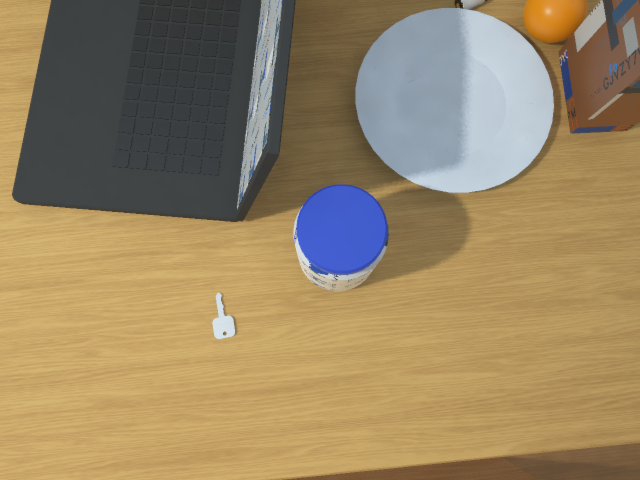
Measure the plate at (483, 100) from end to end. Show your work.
Actual size: about 20.8 cm
Edges: (356, 100), (553, 100)
Apparent size = 553 - 356 = 197 px
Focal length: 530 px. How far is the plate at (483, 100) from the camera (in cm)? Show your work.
Distance from the camera = focal length * actual size / apparent size = 530 * 20.8 / 197 = 56.0 cm
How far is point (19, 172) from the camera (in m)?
0.551
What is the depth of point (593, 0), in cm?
60.3
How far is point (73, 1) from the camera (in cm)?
58.8
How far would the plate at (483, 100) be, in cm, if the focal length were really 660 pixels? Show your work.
Distance from the camera = focal length * actual size / apparent size = 660 * 20.8 / 197 = 69.7 cm
